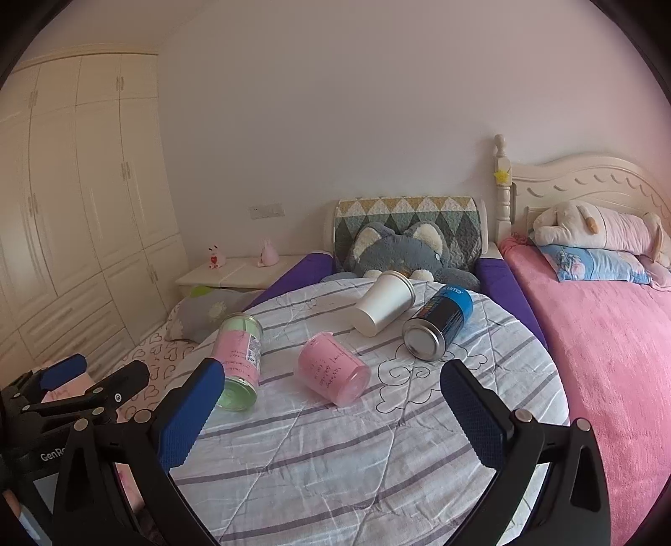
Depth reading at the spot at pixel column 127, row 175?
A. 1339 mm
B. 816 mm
A

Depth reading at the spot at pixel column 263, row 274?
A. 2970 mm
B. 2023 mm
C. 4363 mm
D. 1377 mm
D

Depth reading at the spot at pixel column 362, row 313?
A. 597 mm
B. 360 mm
B

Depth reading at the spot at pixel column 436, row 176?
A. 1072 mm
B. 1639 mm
A

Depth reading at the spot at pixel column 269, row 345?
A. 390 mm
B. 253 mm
A

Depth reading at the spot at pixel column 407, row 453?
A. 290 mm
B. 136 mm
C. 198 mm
C

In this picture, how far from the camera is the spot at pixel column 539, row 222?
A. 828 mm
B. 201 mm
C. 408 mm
A

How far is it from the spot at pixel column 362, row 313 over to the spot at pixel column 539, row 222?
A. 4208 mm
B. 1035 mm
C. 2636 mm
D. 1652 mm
B

